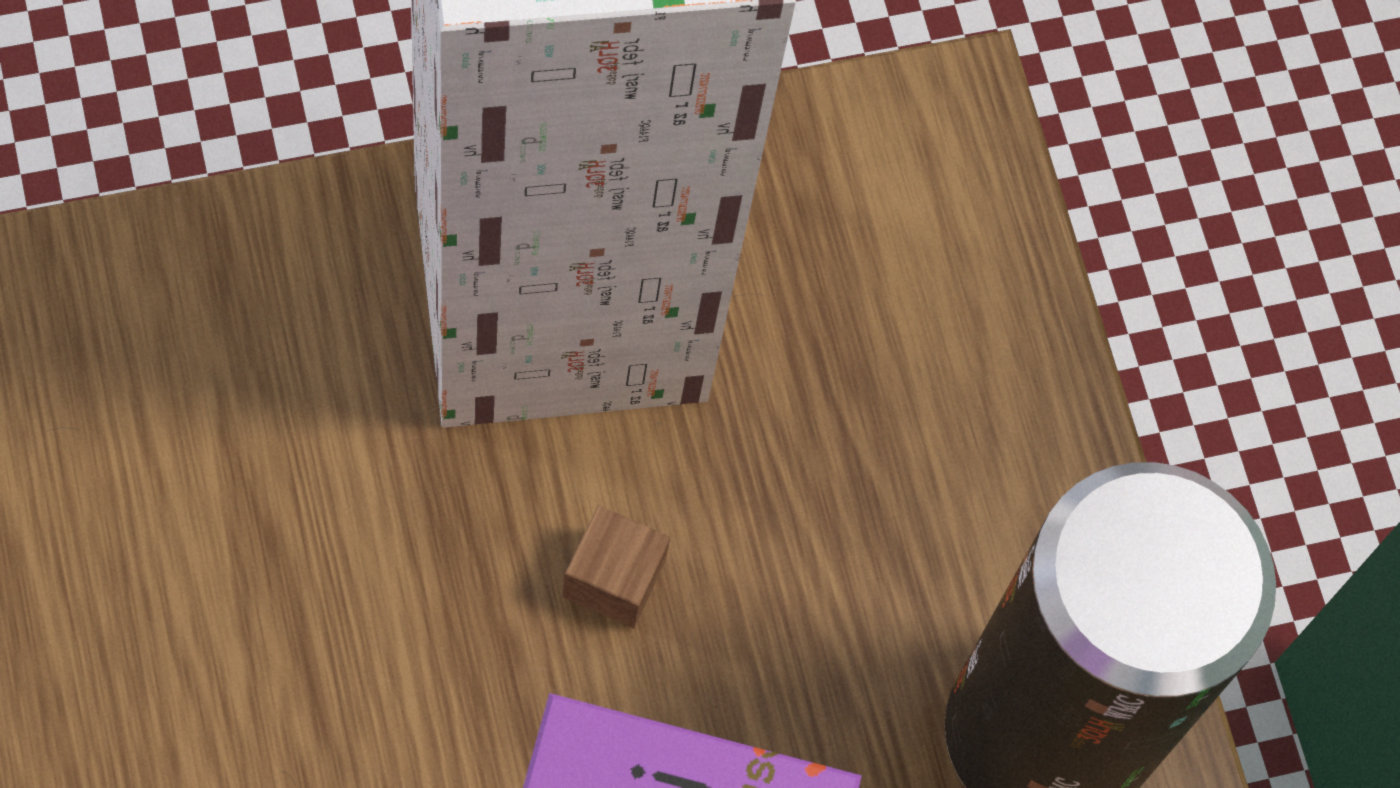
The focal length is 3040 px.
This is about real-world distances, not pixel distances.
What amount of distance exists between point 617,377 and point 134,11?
1.127 metres

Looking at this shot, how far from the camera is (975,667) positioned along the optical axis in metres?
0.725

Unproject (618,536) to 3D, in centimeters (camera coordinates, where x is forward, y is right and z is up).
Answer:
(76.5, -2.1, -3.6)

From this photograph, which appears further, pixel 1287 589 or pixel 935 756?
pixel 1287 589

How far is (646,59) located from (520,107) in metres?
0.030

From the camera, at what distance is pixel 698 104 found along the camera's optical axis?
63.6cm

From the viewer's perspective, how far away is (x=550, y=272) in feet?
2.322

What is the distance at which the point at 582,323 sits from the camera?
73.9 centimetres

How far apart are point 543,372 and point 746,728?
0.341 ft

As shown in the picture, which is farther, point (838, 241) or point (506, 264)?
point (838, 241)

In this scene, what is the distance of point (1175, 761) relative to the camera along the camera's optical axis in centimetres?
77.6

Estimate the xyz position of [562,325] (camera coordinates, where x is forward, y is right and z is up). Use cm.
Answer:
(73.9, -3.3, 1.7)

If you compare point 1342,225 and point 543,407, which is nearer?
point 543,407

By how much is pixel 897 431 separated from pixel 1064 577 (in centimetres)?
15.9

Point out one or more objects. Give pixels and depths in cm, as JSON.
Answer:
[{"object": "can", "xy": [1112, 633], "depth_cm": 64.5}]

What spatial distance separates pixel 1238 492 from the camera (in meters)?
1.773

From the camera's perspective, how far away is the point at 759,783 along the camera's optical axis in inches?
18.60

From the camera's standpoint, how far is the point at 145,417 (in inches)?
31.03
